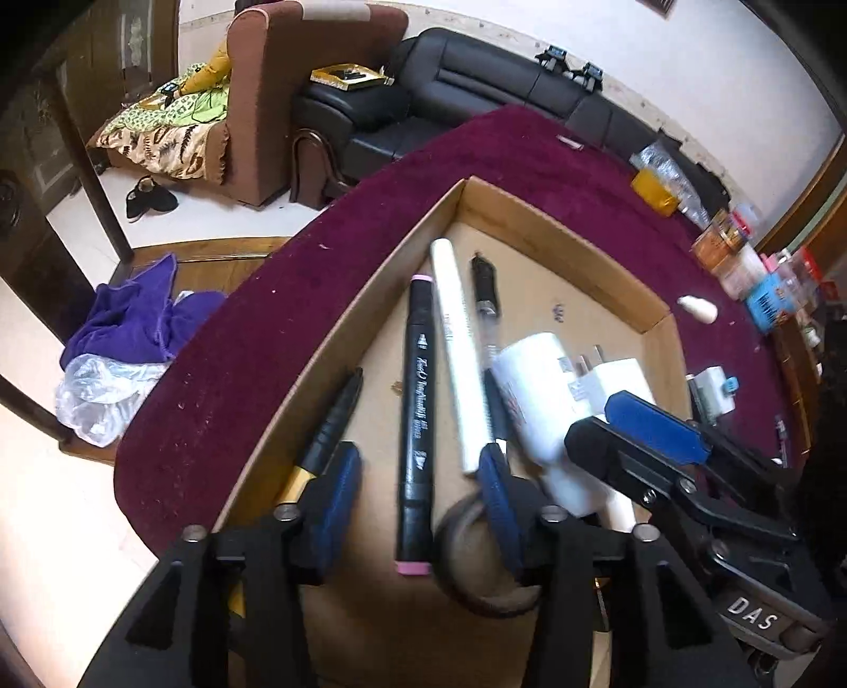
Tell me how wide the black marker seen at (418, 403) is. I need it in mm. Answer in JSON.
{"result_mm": 13}
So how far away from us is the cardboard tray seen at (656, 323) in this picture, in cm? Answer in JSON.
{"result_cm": 22.4}
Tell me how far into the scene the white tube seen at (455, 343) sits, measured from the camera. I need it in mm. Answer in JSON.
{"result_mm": 157}
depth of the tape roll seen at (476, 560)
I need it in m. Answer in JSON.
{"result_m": 0.118}
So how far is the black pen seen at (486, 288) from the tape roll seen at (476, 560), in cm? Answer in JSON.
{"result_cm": 14.8}
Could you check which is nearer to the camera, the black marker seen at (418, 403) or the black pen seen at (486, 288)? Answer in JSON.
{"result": "black marker"}
